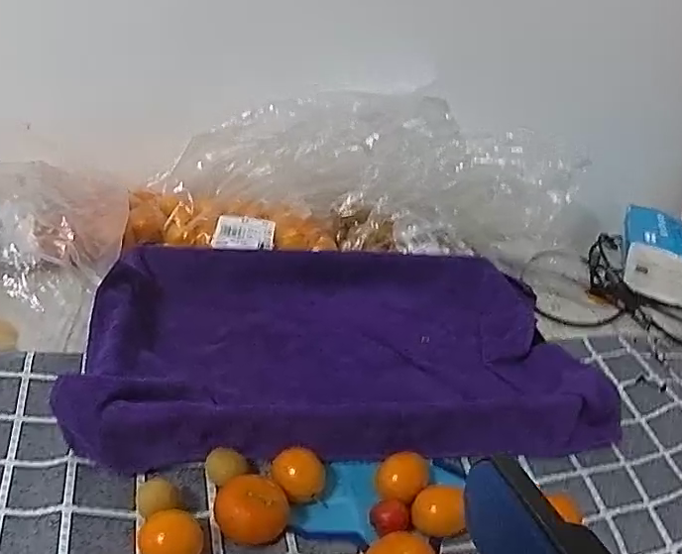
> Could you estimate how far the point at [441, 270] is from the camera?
Approximately 55.8 cm.
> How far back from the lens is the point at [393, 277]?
The depth is 55.2 cm.
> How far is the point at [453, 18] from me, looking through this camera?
About 61.4 cm from the camera.
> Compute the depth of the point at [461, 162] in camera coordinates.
That's 61.8 cm.
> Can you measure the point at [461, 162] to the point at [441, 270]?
About 13.0 cm.
